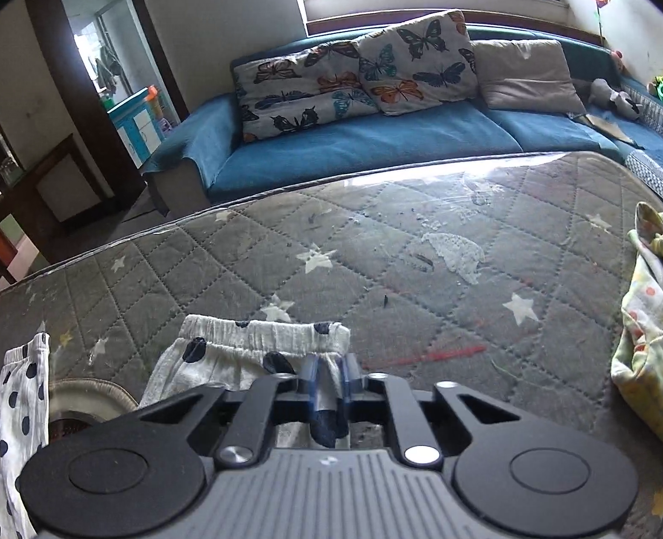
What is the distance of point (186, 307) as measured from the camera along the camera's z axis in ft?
0.818

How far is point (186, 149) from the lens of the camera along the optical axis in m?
1.038

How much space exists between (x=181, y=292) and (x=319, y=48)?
154.1 centimetres

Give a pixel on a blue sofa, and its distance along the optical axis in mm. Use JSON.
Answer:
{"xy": [371, 139], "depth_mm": 1153}

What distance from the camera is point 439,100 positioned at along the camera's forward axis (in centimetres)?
134.7

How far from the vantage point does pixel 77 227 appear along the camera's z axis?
2364 mm

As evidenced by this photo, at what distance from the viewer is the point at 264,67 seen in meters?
1.371

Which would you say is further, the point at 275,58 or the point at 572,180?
the point at 275,58

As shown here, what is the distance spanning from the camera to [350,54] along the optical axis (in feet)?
4.289

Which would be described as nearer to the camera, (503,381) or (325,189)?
(503,381)

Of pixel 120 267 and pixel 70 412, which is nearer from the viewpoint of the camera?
pixel 70 412

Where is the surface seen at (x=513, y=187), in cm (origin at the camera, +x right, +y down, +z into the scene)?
(17.9, -8.3, 27.0)

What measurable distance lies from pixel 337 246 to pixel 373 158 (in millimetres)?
889

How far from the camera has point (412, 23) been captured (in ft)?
3.925

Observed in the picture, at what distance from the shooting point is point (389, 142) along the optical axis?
3.650 ft

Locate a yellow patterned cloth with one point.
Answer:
(640,331)

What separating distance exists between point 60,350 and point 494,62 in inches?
76.14

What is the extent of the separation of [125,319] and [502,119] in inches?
58.80

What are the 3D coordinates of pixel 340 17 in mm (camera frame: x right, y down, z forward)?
(60, -1589, 1537)
